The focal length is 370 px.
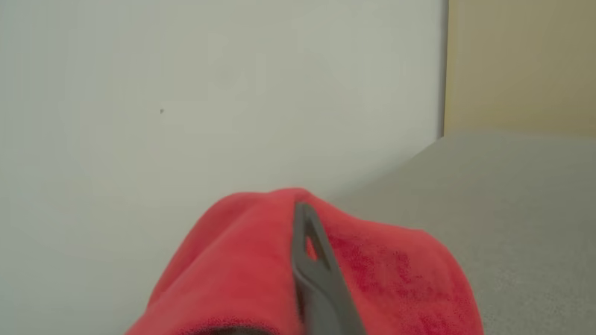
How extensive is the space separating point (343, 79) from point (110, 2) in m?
0.42

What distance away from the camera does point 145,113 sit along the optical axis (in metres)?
0.48

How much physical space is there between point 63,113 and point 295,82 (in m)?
0.35

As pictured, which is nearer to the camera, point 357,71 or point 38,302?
point 38,302

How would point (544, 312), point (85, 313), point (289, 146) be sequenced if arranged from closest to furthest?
point (544, 312)
point (85, 313)
point (289, 146)

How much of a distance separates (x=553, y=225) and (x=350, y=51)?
0.45 metres

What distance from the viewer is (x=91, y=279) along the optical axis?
1.566 ft

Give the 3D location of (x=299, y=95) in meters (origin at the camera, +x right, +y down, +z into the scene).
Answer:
(0.002, -0.125, 0.640)

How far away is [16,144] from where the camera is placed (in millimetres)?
383

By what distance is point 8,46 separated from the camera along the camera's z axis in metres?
0.36

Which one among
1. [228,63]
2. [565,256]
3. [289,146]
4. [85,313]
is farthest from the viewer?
[289,146]

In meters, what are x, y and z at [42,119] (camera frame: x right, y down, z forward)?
(-0.279, -0.052, 0.396)

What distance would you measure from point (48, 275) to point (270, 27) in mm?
459

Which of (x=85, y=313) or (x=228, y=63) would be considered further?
(x=228, y=63)

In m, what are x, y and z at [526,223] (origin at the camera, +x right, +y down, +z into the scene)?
(0.291, 0.071, 0.455)

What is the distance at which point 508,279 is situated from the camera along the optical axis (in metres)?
0.37

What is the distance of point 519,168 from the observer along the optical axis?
23.17 inches

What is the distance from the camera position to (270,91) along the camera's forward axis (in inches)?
23.58

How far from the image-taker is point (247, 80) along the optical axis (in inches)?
22.31

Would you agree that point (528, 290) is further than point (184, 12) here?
No

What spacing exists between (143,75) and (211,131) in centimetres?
12.4

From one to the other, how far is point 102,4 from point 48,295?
35.7 cm

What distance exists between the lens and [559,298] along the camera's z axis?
1.119ft
